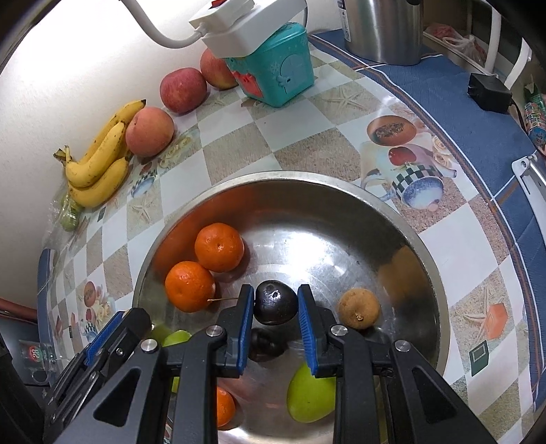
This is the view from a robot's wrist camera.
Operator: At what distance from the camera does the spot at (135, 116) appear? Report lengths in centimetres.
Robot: 21.9
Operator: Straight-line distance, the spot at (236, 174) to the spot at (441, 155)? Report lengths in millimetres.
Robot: 192
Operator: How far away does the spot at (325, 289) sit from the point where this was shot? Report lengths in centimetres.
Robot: 13.7
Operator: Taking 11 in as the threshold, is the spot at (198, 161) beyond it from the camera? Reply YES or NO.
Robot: NO
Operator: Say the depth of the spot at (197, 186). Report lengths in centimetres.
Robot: 20.4
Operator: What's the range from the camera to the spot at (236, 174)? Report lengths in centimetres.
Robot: 19.2
